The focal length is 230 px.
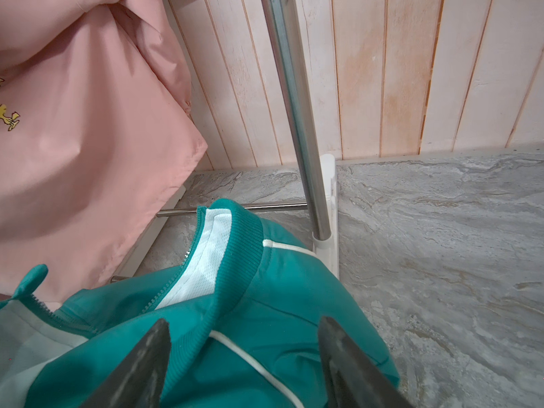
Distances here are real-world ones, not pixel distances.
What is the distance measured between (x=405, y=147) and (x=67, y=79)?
557mm

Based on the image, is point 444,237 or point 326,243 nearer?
point 326,243

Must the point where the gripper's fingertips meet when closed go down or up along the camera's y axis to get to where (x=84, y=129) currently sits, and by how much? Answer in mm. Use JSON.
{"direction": "up", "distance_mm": 139}

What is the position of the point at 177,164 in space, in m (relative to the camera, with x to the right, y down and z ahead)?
(-0.161, -0.063, 0.368)

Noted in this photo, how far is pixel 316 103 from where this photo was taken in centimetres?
45.7

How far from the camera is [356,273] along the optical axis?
1.069ft

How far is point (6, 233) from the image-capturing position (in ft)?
0.774

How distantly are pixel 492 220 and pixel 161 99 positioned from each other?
1.593 feet

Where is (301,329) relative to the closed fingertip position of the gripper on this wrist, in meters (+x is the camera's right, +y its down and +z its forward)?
(0.028, 0.025, 0.054)

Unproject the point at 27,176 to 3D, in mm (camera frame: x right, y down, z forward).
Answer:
(-287, -30, 235)

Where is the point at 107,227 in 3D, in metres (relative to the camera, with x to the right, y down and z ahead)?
(-0.255, 0.035, 0.327)

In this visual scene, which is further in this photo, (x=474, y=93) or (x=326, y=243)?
(x=474, y=93)

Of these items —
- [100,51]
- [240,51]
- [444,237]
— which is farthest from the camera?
[240,51]

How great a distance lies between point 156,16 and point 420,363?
0.485 meters

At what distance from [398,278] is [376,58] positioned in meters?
0.320

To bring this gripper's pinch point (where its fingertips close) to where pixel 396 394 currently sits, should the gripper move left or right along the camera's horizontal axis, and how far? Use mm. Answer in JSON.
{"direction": "right", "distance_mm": 42}

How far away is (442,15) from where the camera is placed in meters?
0.342

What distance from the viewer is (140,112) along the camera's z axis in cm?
31.5

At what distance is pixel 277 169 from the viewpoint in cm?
53.7

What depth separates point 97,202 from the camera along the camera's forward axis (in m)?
0.313

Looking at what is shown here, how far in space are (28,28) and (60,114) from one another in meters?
0.085

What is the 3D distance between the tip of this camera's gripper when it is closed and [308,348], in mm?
71

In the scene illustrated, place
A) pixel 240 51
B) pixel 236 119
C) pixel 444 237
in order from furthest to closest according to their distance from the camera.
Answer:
pixel 236 119 > pixel 240 51 > pixel 444 237

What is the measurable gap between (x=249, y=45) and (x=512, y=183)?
1.510 ft

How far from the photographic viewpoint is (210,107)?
51.9 cm

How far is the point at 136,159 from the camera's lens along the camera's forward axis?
33.6 centimetres

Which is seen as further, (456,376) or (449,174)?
(449,174)
